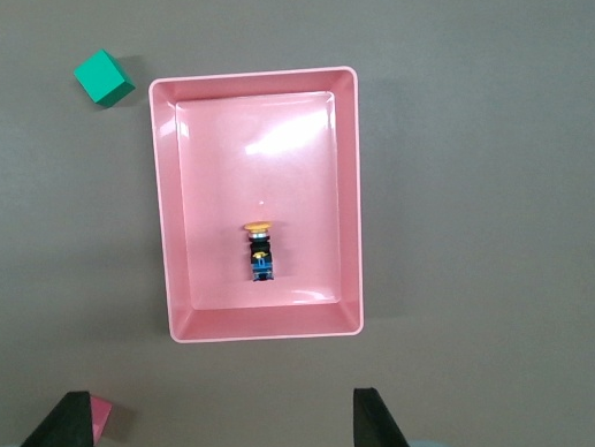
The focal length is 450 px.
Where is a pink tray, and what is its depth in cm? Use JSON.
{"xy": [261, 145], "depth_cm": 61.6}
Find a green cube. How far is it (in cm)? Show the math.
Position in the image: (100, 75)
Endpoints: (86, 92), (119, 67)
Span in pixels = √((119 - 86)² + (92 - 67)²) = 41 px
Actual span ≈ 5.3 cm
Distance = focal length · actual span / span in pixels = 450 · 5.3 / 41 = 58.2 cm
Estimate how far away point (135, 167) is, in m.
0.625
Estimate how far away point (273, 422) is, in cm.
68.0
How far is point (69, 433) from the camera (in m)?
0.132
